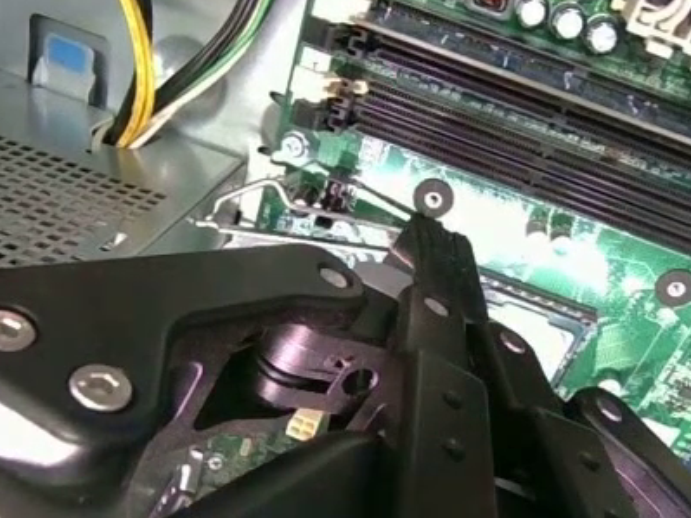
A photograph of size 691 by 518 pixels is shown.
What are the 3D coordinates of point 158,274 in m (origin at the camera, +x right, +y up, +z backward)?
(-0.025, -0.002, -0.093)

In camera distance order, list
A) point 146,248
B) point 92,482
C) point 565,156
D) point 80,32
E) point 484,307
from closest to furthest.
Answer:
point 92,482, point 484,307, point 146,248, point 565,156, point 80,32

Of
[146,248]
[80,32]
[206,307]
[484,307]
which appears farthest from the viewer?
[80,32]

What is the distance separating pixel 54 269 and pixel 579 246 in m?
0.153

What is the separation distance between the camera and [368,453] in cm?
8.4

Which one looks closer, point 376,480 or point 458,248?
point 376,480

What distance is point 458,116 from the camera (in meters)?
0.185

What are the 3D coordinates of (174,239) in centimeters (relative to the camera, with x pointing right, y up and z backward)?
(-4.3, 0.5, -17.5)

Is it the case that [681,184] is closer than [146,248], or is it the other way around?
[146,248]

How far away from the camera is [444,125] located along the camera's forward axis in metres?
0.187

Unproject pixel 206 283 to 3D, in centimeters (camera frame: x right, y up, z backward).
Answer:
(-1.9, -0.3, -9.7)

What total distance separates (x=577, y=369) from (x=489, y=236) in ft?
0.175

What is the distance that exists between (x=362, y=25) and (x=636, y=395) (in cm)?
14.1

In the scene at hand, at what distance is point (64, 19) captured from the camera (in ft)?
0.706

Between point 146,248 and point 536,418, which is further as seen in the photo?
point 146,248

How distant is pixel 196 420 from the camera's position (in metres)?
0.101

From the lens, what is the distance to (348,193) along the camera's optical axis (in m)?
0.205

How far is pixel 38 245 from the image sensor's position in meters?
0.152

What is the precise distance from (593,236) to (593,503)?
0.411ft

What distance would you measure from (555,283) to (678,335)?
0.040m

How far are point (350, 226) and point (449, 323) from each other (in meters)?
0.090

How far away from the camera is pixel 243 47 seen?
0.624ft

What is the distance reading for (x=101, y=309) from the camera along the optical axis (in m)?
0.082
